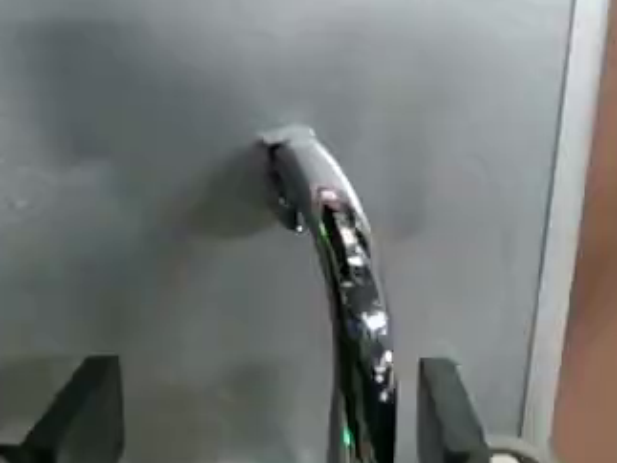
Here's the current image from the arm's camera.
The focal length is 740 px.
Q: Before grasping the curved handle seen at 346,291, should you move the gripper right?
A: yes
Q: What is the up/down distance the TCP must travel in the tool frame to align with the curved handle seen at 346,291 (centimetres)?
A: up 2.9 cm
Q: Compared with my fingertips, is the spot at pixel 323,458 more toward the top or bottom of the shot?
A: bottom
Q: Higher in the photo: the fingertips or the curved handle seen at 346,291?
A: the curved handle seen at 346,291
